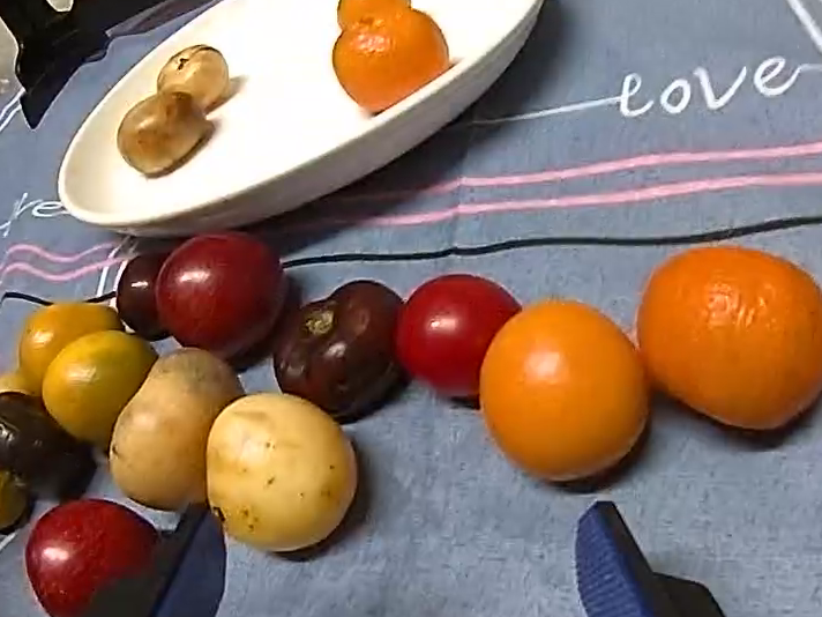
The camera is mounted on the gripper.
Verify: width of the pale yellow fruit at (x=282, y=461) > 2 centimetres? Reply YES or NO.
YES.
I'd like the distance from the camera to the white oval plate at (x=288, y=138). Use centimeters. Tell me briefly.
About 31 centimetres from the camera.
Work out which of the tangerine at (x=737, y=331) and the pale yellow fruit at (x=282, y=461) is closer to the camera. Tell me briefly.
The tangerine, it seems.
